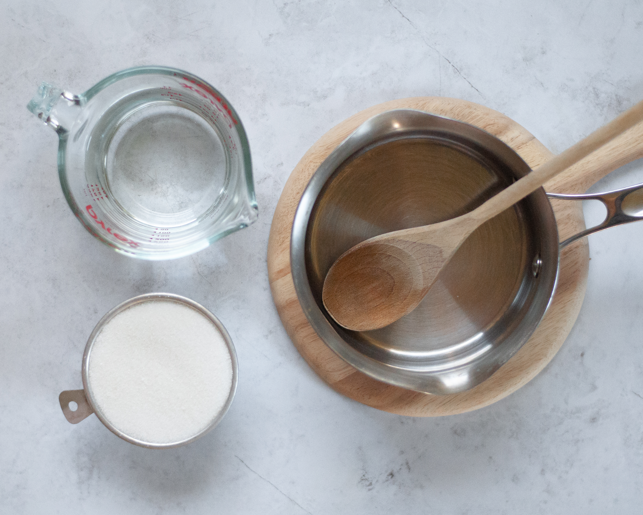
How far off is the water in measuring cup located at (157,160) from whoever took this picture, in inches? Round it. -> 15 inches
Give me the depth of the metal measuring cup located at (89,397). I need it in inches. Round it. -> 14 inches
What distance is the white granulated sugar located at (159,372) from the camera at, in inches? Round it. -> 15 inches
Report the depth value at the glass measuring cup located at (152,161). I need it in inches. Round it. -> 15 inches
